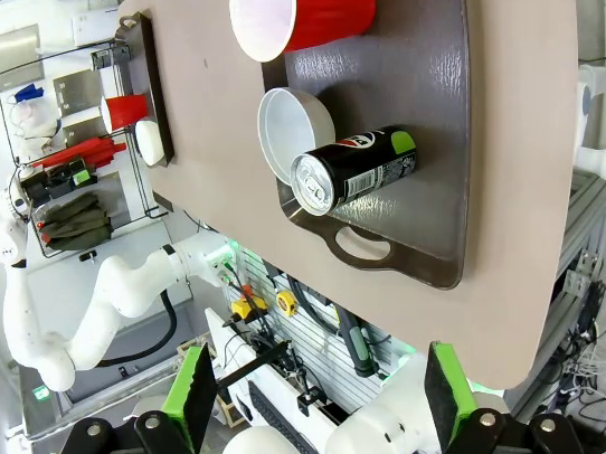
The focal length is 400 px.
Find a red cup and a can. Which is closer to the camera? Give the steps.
Red cup: at (123, 111), depth ≈ 91.8 cm
Can: at (339, 172), depth ≈ 31.0 cm
Compare the depths: 31.0 < 91.8
Closer: can
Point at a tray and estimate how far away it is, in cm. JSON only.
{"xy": [401, 73], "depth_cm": 34.7}
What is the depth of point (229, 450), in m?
0.50
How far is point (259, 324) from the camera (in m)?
1.20
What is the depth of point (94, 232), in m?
3.75
